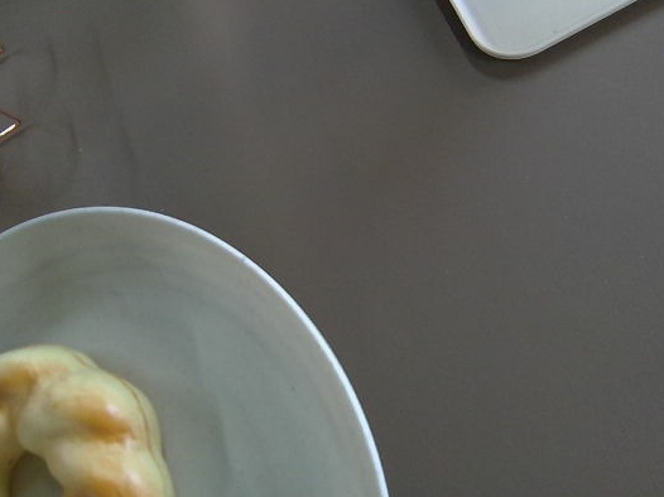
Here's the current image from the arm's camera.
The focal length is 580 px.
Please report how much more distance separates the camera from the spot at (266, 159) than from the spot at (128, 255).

24.9 cm behind.

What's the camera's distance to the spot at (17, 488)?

The camera is 20.2 cm from the spot at (17, 488).

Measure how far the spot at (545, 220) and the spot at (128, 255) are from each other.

27.0 cm or so.

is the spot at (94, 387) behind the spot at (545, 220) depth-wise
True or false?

False.

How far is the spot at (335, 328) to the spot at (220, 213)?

Around 13.0 cm, point to point.

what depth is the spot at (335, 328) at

40.3 cm from the camera.

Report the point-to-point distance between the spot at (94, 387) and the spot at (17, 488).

Roughly 5.1 cm in a straight line.

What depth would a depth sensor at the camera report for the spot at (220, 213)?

Its depth is about 45.1 cm.

